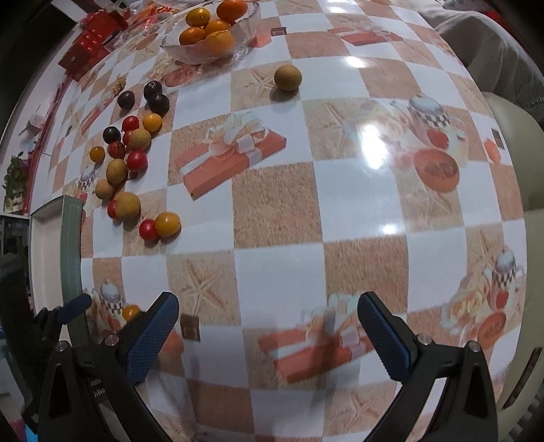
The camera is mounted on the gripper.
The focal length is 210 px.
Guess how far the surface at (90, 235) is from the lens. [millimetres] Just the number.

199

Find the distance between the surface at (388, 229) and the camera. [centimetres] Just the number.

14.4

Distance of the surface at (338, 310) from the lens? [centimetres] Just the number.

14.2

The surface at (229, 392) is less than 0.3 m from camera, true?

Yes.

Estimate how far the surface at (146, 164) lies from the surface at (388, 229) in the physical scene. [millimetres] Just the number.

231

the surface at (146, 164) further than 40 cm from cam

No.

